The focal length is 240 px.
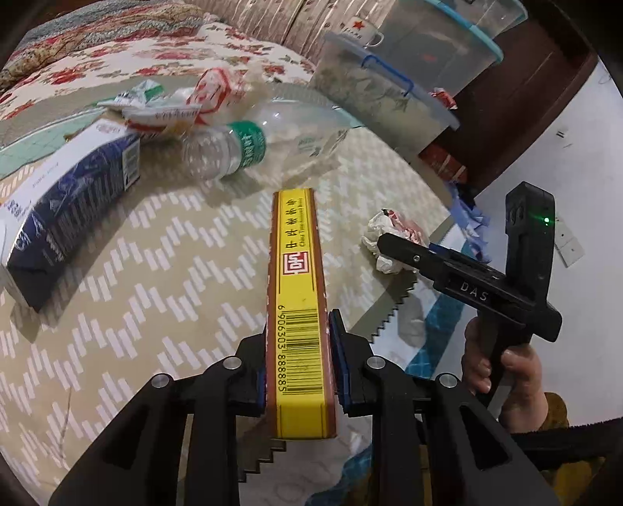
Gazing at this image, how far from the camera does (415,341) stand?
0.186 meters

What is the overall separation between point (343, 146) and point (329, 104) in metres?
0.244

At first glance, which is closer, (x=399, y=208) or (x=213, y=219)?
(x=213, y=219)

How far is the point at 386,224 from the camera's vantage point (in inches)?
7.93

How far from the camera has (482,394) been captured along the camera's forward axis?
5.43 inches

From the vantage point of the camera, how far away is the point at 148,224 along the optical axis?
0.129 meters

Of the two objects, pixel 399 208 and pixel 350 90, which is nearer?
pixel 399 208

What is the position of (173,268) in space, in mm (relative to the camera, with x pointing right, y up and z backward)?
(-77, -4, -125)

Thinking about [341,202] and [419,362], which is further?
[341,202]

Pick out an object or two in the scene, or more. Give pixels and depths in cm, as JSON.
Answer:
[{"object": "green label", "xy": [254, 144], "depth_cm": 15.6}, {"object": "beige zigzag cover", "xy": [155, 292], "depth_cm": 11.2}]

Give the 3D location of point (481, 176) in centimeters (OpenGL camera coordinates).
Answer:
(102.6, 50.0, -105.1)

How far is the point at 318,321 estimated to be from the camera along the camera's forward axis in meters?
0.091

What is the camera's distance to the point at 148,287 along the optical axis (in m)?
0.111

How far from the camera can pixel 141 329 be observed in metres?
0.098

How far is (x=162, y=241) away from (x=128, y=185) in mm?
60

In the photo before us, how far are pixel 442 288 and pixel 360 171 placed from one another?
233 mm

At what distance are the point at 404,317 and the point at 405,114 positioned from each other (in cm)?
57.8

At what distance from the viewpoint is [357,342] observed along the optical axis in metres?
0.093
